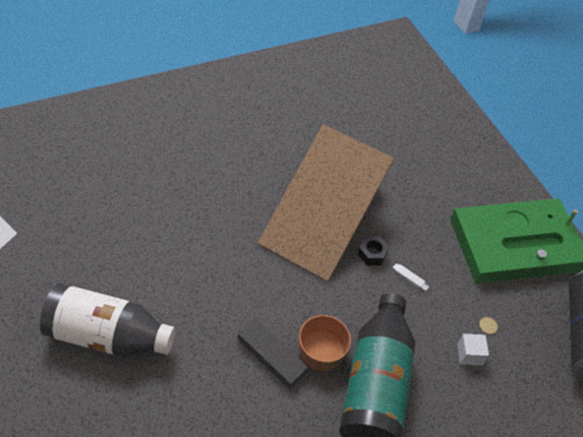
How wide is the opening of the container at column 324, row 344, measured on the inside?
around 5.4cm
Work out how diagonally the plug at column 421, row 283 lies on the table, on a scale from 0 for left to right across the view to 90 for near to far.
around 39°
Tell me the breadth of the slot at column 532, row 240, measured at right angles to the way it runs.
around 1.8cm
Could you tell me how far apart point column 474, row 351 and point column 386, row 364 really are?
around 12.0cm
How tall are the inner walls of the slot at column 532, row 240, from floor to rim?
around 1.1cm
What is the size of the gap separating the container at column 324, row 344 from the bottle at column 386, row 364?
around 0.6cm
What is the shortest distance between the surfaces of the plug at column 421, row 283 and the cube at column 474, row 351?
around 7.3cm
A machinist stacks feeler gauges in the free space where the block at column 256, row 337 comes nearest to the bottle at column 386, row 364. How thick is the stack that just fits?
around 4.6cm
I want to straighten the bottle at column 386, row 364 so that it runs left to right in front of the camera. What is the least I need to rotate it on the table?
around 77°
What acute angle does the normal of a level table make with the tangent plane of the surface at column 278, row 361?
around 89°
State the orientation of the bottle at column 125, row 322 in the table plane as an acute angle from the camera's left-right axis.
around 13°
